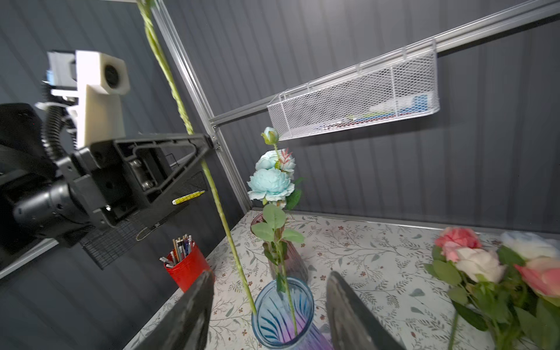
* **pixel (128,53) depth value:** 703 mm.
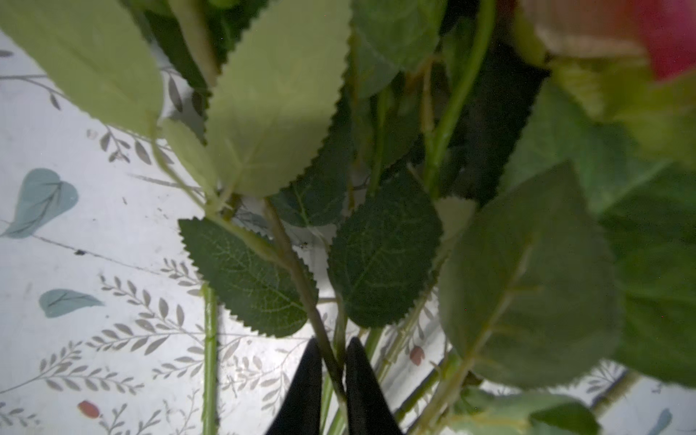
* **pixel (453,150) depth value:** 82 mm.
